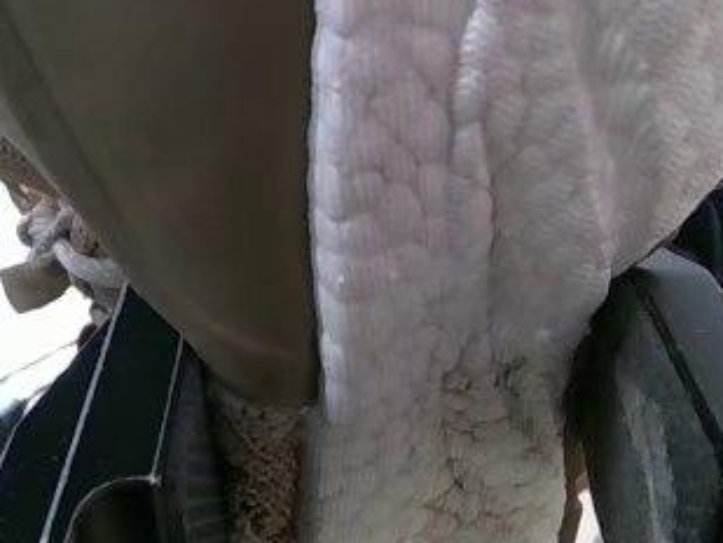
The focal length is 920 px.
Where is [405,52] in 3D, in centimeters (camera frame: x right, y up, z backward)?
(0.3, 1.4, -6.0)

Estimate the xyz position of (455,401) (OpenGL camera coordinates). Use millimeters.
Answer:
(8, -11, -83)

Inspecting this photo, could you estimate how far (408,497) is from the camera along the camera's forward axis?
8.8 cm

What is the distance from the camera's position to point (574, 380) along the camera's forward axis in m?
0.09

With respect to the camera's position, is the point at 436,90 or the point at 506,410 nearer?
the point at 436,90

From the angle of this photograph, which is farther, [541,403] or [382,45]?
[541,403]

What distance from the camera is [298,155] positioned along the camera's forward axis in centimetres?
6.5

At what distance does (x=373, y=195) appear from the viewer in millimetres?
63

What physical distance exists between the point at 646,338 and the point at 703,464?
0.036 feet

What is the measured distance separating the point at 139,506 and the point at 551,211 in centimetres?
3.6

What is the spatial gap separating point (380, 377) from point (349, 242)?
0.01 meters

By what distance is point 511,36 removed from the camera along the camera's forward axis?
0.199 feet

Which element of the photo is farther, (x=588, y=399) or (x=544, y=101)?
(x=588, y=399)

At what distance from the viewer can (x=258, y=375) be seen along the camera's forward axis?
73 mm

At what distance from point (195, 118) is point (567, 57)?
0.086 feet

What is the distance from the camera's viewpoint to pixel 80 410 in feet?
0.22

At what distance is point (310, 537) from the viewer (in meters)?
0.09

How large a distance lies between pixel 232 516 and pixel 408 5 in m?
0.05

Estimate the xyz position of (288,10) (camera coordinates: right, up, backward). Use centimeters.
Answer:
(-0.5, 1.8, -6.1)

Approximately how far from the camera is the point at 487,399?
84 millimetres
